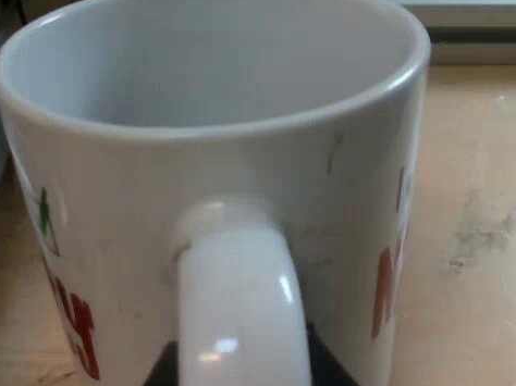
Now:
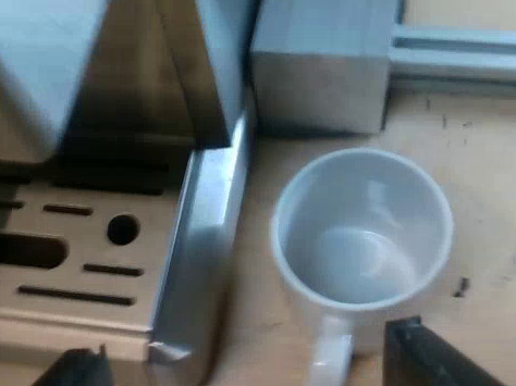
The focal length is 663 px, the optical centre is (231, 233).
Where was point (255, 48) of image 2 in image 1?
out of view
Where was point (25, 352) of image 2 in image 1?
out of view
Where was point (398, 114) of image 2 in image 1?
hidden
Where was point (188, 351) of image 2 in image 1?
out of view
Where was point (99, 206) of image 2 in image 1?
out of view
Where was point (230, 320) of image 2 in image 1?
out of view
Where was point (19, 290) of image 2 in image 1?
out of view
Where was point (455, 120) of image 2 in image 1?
hidden
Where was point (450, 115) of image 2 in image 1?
hidden
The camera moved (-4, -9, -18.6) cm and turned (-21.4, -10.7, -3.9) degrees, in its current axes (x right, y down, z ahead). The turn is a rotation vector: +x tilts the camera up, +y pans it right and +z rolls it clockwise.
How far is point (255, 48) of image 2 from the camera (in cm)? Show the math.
In image 1: out of view, so can't triangulate
Estimated depth ≈ 37.6 cm
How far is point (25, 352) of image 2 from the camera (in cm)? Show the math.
In image 1: out of view, so can't triangulate
Estimated depth ≈ 36.4 cm
